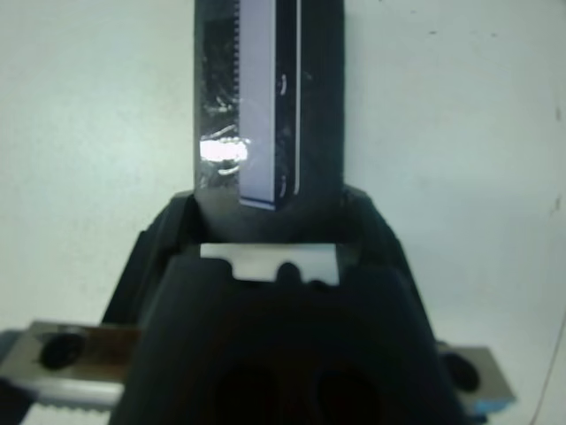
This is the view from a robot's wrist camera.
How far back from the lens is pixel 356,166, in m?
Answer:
0.127 metres.
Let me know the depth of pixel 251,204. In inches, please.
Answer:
3.9 inches.
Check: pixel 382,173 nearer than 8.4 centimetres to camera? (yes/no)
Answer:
No.
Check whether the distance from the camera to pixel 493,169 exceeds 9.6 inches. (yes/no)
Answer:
No.
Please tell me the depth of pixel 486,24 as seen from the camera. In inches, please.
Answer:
5.1 inches.
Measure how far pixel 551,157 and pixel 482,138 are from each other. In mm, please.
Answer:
45 millimetres.
